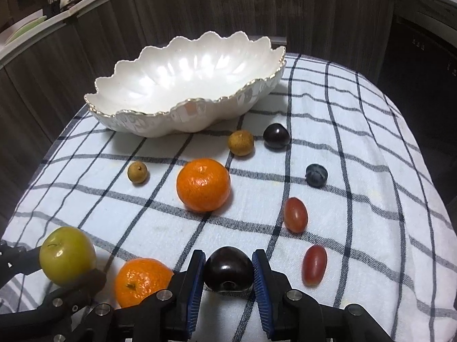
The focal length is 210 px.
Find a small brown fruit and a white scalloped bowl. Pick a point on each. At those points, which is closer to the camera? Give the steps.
Small brown fruit: pixel (241, 140), depth ≈ 19.5 cm
White scalloped bowl: pixel (186, 85), depth ≈ 30.2 cm
Comparison: 19.5 < 30.2
Closer to the camera: small brown fruit
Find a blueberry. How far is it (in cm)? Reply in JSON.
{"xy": [316, 174], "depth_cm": 17.2}
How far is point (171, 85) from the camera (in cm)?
31.0
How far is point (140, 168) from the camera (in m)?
0.195
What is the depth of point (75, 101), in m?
0.754
